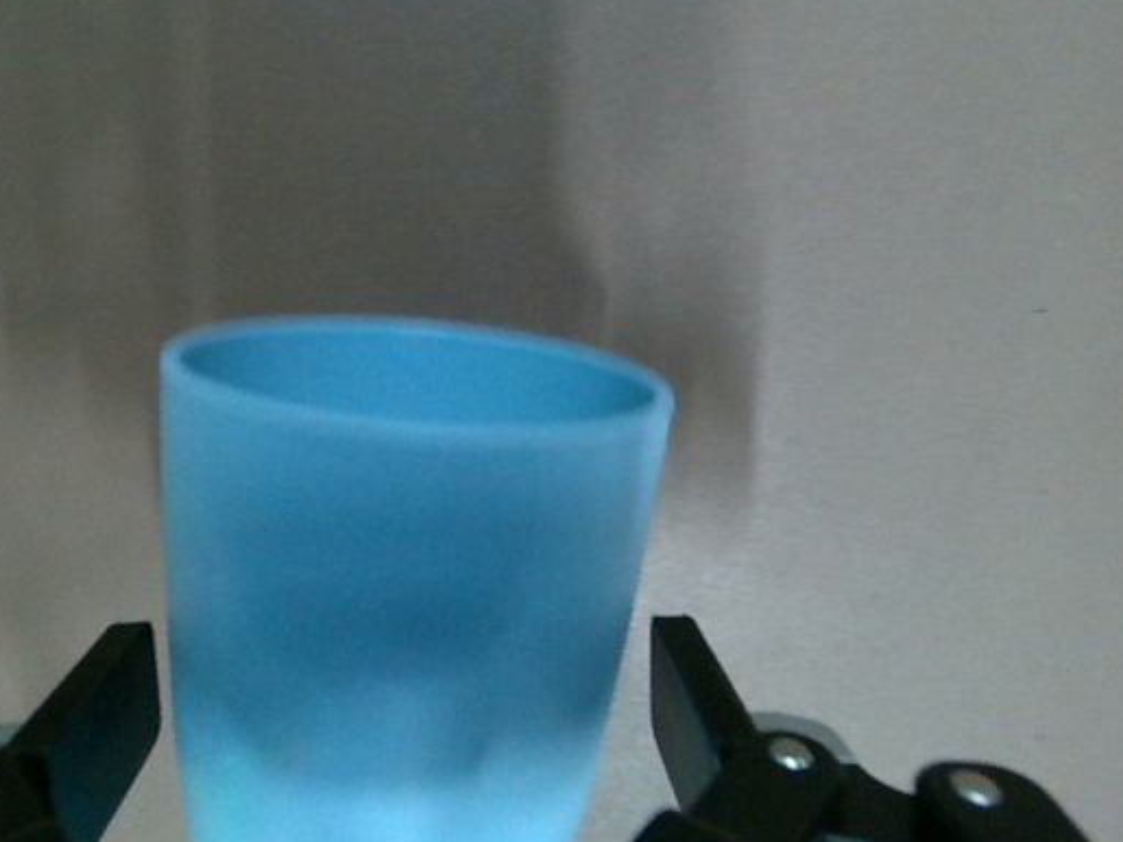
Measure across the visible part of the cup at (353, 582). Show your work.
True size ≈ 7.6 cm
Opposite edges: (166, 582), (637, 582)
Size in the image = 637 − 166 = 471 px
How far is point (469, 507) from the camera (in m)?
0.111
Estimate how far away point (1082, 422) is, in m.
0.165
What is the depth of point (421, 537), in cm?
11.0
